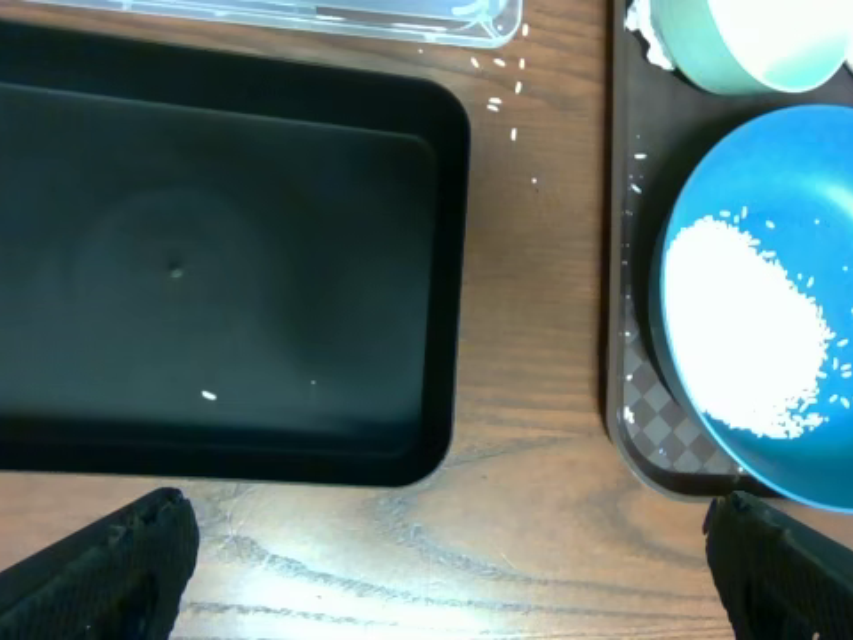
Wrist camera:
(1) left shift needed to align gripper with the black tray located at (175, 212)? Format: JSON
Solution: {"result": true}
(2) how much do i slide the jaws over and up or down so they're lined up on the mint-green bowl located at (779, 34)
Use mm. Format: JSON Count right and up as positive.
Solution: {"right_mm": 192, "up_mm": 76}
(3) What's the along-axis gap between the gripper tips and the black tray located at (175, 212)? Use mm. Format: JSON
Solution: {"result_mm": 200}
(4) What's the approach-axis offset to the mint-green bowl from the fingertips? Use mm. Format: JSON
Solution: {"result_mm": 305}
